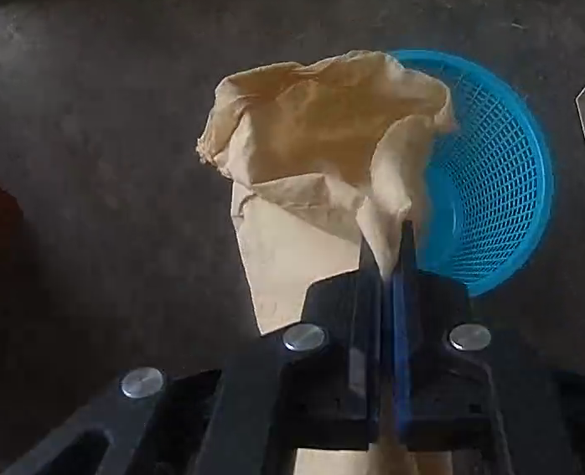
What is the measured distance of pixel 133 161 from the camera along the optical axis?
686 millimetres

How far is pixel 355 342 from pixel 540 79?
759mm

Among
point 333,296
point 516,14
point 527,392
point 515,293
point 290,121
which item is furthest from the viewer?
point 516,14

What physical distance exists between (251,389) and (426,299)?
0.039 meters

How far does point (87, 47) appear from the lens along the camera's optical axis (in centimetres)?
72.1

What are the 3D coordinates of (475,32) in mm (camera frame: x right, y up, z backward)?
(282, 314, -716)

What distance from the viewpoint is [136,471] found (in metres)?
0.063

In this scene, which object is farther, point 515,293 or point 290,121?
point 515,293

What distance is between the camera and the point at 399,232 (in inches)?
4.56

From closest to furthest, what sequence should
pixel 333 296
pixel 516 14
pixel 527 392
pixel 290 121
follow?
1. pixel 527 392
2. pixel 333 296
3. pixel 290 121
4. pixel 516 14

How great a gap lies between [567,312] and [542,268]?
0.073 meters

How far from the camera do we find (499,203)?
546 mm

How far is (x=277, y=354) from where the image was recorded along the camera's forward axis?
0.272 ft

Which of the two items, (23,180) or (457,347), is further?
(23,180)

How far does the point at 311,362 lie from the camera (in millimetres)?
84

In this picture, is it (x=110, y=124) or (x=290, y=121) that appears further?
(x=110, y=124)

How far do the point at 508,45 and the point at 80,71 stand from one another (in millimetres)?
669

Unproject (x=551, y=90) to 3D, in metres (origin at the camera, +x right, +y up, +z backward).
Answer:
(0.395, 0.217, -0.696)

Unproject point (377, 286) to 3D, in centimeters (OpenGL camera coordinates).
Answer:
(1.7, -1.0, -10.3)

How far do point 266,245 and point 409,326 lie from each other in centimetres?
6.7

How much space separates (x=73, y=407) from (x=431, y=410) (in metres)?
0.674

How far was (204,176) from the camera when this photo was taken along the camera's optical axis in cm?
68.1

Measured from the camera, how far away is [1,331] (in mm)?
646
